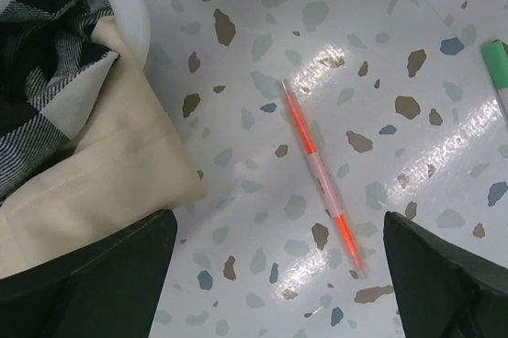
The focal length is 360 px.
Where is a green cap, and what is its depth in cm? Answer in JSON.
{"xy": [501, 72], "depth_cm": 23.4}
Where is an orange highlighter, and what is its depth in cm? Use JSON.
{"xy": [321, 175], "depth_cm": 25.7}
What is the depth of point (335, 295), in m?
0.27
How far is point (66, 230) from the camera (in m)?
0.13
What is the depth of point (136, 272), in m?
0.11
